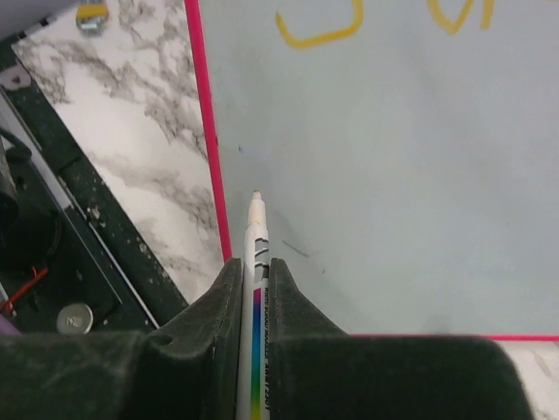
Less than 0.43 meters between the lens and pixel (384, 234)?
[a] No [b] Yes
Answer: [b]
Of pixel (509, 254) and the white marker at pixel (255, 275), which lies nearer to the camera?
[a] pixel (509, 254) [b] the white marker at pixel (255, 275)
Answer: [b]
Pixel (168, 131) farther than pixel (532, 33) by?
[a] 0.15 meters [b] 0.31 meters [c] 0.10 meters [d] 0.21 meters
Answer: [d]
Give me the range from the camera to pixel (98, 260).
[a] 0.32 meters [b] 0.87 meters [c] 0.20 meters [d] 0.53 meters
Answer: [a]
Need depth of pixel (253, 241) from the camera.
[a] 0.10 meters [b] 0.15 meters
Answer: [b]
Checking: how far is pixel (447, 252) from my camera right now?
[a] 0.12 meters [b] 0.42 meters [c] 0.23 meters
Answer: [c]
